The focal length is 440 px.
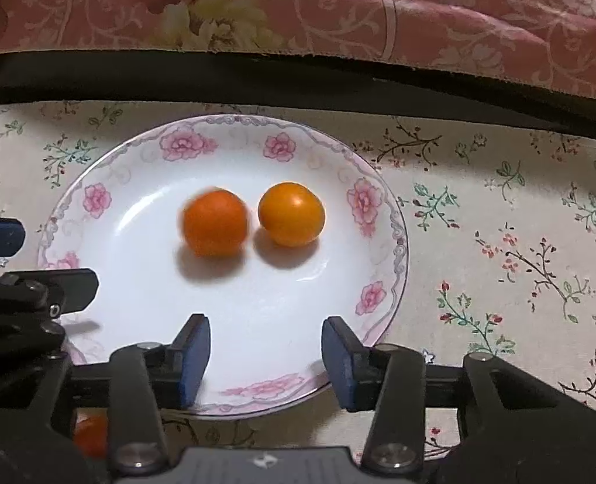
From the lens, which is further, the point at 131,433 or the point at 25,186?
the point at 25,186

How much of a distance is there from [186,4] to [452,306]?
0.248 meters

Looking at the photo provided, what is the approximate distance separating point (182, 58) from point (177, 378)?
25.2 centimetres

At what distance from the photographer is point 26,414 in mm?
59

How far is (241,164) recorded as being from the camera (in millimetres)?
262

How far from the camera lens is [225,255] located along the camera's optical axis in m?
0.228

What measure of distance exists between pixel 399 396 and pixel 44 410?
0.065 metres

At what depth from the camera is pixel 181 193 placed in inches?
9.88

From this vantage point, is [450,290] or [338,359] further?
[450,290]

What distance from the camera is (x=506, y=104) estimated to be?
0.854 ft

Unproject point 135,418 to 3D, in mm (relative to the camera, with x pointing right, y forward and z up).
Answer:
(-27, 66, -30)

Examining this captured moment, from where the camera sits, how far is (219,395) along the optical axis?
0.535 feet

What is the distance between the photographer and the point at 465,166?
11.12 inches

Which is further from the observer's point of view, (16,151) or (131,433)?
(16,151)

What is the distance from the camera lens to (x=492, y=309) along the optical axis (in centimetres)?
21.8

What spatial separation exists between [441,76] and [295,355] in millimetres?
203

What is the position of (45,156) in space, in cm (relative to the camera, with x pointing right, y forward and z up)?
(-18.5, 27.9, 6.2)
